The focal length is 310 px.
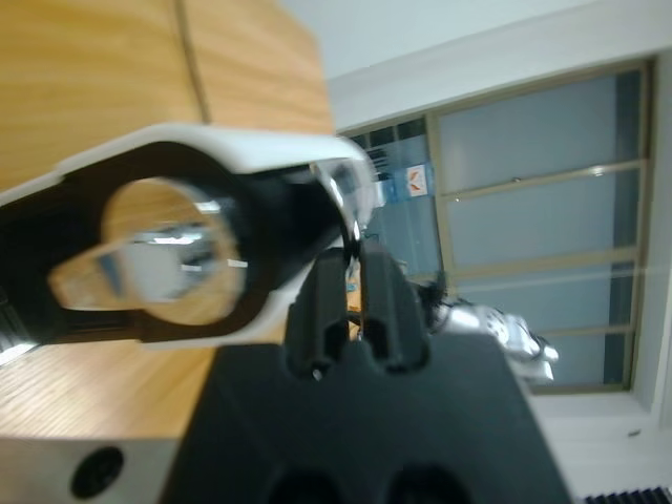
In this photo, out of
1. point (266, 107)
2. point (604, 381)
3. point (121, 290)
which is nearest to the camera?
point (121, 290)

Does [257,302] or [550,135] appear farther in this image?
[550,135]

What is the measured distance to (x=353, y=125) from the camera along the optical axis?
1.949 m

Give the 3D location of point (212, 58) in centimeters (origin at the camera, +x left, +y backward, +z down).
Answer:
(17.9, -42.5, -29.3)

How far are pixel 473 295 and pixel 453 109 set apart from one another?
1.308m

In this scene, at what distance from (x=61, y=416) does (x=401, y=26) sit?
6.718 feet

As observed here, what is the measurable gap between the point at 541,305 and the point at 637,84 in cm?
145.9

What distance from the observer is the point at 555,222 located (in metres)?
2.080

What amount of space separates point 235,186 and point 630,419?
309.6 centimetres

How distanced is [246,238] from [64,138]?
23.7 cm

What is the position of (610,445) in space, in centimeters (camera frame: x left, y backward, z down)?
(-181.2, -206.0, 117.7)

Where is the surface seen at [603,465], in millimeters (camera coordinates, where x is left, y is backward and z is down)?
(-1699, -1981, 1265)

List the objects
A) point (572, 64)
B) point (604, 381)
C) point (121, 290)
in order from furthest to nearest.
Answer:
1. point (604, 381)
2. point (572, 64)
3. point (121, 290)

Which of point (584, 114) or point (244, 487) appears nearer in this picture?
point (244, 487)

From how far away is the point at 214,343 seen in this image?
0.526 feet

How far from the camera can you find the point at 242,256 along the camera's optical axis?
5.06 inches

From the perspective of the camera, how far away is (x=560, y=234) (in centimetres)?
210.0

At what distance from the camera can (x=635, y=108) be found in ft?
5.827

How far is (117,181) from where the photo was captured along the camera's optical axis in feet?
0.452

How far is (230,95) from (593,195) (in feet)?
7.684

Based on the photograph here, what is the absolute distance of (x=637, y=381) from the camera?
7.267 ft

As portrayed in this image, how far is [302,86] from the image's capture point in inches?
29.03

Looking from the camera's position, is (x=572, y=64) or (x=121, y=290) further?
(x=572, y=64)
